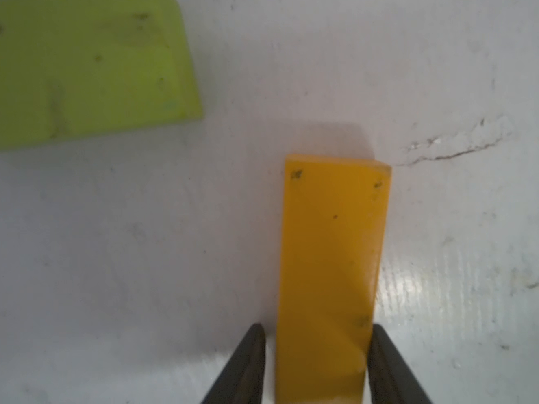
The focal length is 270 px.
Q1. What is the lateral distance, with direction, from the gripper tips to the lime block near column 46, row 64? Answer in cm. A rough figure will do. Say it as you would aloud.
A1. Left: six centimetres

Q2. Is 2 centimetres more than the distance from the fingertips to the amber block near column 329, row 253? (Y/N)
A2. N

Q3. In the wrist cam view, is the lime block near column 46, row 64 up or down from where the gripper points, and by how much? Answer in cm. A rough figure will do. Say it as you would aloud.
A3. Up: eight centimetres

